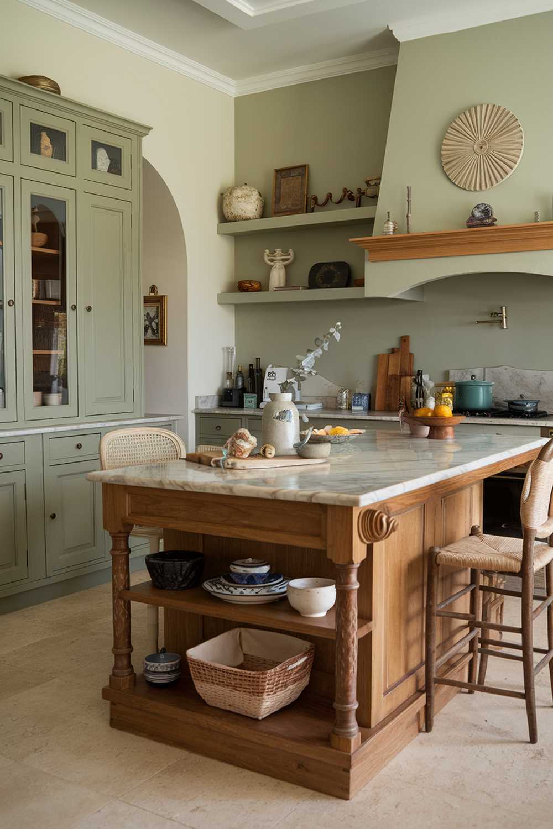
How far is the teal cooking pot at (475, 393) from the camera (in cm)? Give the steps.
Opposite edges: (454, 395), (492, 395)
Physical size ≈ 23.8 cm
Size in the image = 492 - 454 = 38 px
Focal length ≈ 790 px
Distance = focal length · physical size / size in the image = 790 · 23.8 / 38 = 494.8 cm
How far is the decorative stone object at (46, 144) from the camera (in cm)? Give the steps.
Opposite edges: (46, 132), (45, 157)
Physical size ≈ 13.3 cm
Size in the image = √((46 - 45)² + (157 - 132)²) = 25 px
Distance = focal length · physical size / size in the image = 790 · 13.3 / 25 = 420.3 cm
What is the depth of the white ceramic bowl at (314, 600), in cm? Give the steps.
Opposite edges: (287, 597), (336, 597)
Physical size ≈ 14.9 cm
Size in the image = 336 - 287 = 49 px
Distance = focal length · physical size / size in the image = 790 · 14.9 / 49 = 240.2 cm
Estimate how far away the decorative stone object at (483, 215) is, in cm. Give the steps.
Opposite edges: (466, 220), (496, 220)
Physical size ≈ 17.5 cm
Size in the image = 496 - 466 = 30 px
Distance = focal length · physical size / size in the image = 790 · 17.5 / 30 = 460.8 cm
